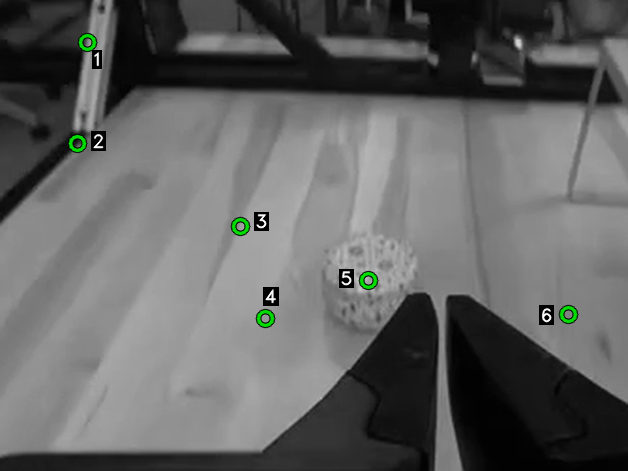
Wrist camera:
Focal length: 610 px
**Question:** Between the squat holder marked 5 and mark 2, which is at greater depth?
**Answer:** Of the squat holder marked 5 and mark 2, the one with the larger depth is mark 2.

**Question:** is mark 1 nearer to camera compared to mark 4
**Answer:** No

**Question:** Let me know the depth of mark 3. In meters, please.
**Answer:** From the viewpoint of this photo, mark 3 is 0.49 m away.

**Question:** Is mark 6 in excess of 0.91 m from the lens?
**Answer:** No

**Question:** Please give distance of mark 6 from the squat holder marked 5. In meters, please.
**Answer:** The Euclidean distance from mark 6 to the squat holder marked 5 measures 0.14 m.

